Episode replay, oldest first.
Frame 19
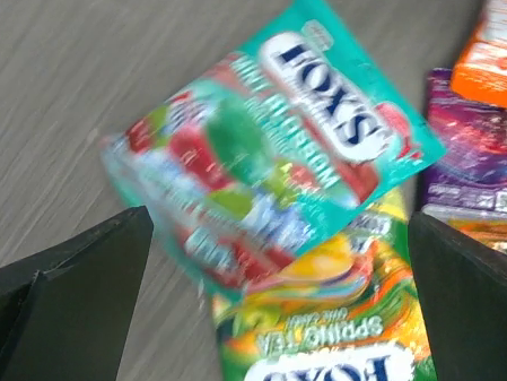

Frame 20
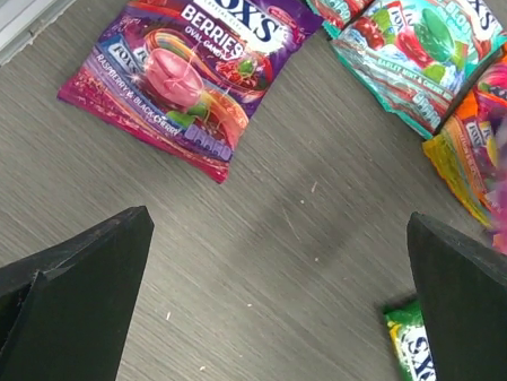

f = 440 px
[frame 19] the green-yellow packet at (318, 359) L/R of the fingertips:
right
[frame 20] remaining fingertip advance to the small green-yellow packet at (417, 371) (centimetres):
3.5
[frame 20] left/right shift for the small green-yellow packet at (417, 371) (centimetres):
12.9 right
